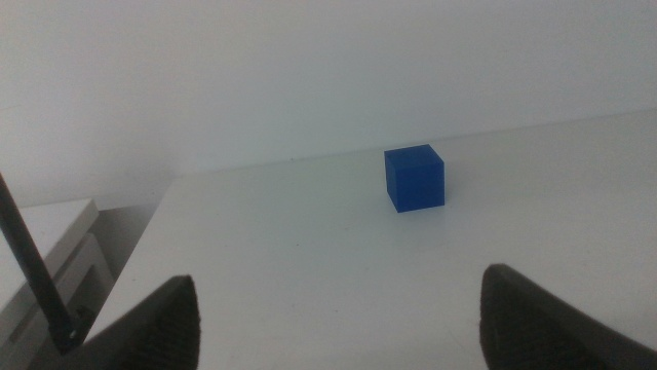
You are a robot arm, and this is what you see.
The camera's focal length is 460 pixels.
left or right the blue cube - Right
TCP to the blue cube along tool axis - 340 millimetres
